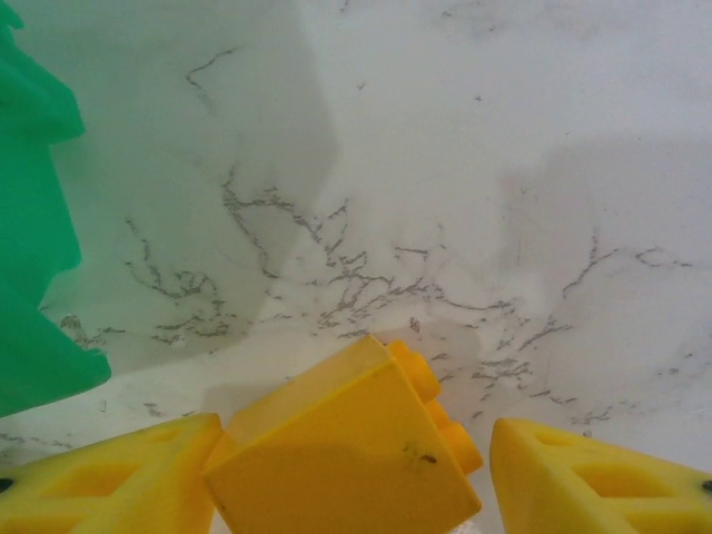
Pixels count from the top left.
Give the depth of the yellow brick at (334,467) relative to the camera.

About 0.073 meters.

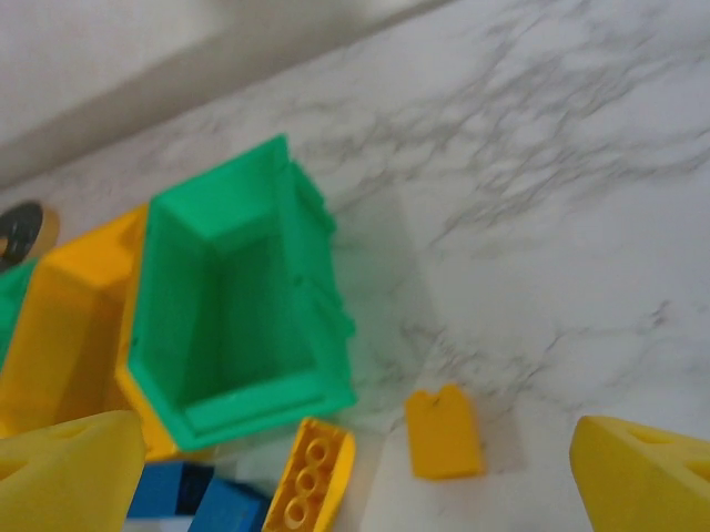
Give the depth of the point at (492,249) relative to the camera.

About 0.285 meters.

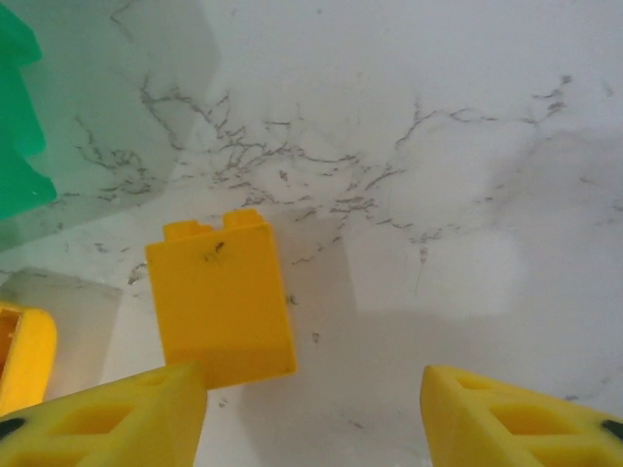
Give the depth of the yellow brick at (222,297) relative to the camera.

About 0.093 meters.

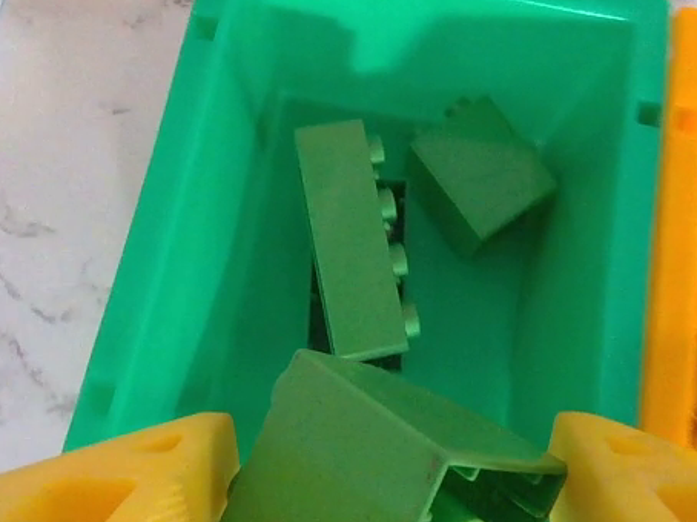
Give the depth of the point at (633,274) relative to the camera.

About 0.136 meters.

